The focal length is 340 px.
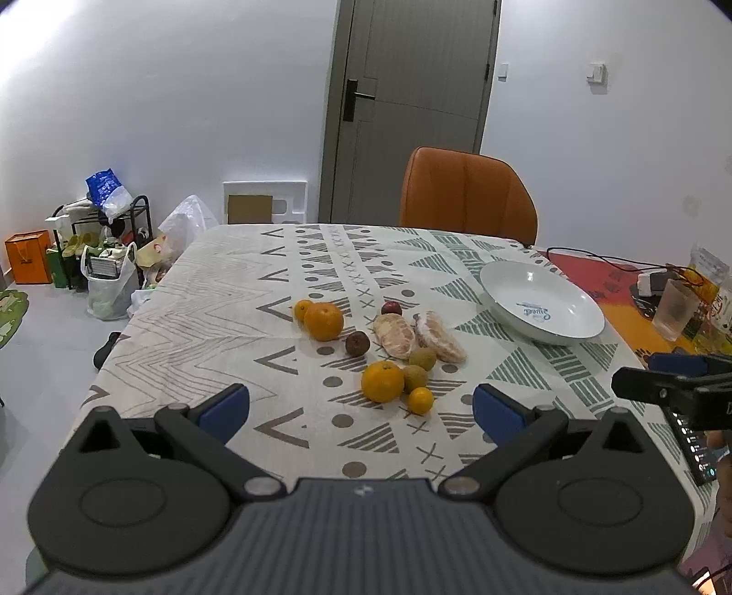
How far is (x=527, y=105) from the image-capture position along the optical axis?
4.207ft

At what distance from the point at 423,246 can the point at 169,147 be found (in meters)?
1.615

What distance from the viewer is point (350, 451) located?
250mm

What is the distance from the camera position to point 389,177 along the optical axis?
70.10 inches

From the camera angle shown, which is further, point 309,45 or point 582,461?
point 309,45

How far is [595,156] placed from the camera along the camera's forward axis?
94.4 cm

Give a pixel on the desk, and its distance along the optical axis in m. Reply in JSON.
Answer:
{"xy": [220, 321], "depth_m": 0.364}

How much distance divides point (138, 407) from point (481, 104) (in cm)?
202.9

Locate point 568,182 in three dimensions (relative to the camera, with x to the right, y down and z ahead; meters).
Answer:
(0.824, -0.491, 1.120)

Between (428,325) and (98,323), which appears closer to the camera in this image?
(428,325)

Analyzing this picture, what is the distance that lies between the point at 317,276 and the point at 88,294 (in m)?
1.854

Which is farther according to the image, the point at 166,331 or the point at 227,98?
the point at 227,98

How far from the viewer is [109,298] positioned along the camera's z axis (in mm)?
1357

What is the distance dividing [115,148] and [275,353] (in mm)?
1901

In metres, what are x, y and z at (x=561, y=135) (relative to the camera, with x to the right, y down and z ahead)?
(0.824, -0.703, 1.106)

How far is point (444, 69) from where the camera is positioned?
1.479 metres

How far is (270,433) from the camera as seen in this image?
0.253 metres

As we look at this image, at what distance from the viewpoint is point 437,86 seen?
153.0 cm
